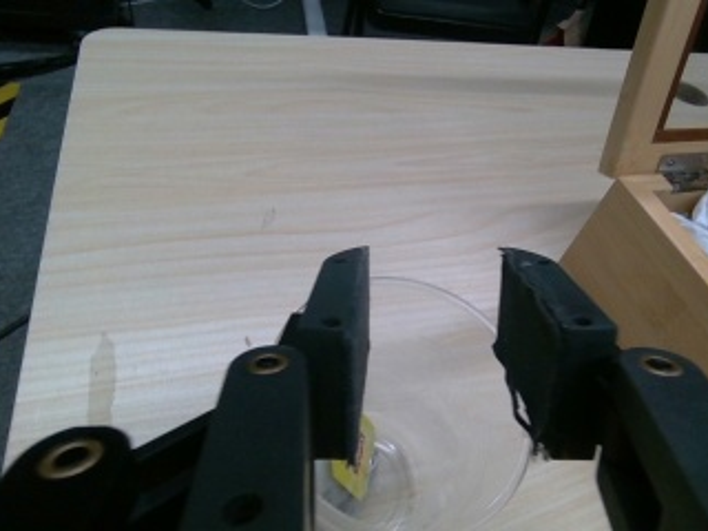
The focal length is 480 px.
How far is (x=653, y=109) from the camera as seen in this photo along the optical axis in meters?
0.217

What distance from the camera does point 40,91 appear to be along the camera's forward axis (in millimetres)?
1393

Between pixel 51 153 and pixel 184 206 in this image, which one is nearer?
pixel 184 206

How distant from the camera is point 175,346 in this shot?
0.229 meters

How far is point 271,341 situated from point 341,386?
0.162 m

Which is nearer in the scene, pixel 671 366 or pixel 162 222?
pixel 671 366

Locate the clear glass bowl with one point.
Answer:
(448, 408)

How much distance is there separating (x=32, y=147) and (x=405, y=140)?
4.077 feet

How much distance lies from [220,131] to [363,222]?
0.121 m

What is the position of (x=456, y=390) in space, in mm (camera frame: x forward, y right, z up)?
(226, 49, -60)

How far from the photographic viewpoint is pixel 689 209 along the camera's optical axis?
0.241 metres

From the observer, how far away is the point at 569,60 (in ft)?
1.558

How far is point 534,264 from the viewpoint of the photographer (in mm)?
94

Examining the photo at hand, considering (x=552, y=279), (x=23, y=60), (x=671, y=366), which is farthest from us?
(x=23, y=60)

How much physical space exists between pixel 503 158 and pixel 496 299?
0.444 ft

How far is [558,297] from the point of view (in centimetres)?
8.2

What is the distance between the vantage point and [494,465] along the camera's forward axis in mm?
202

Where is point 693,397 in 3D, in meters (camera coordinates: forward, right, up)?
(0.059, 0.045, -0.017)
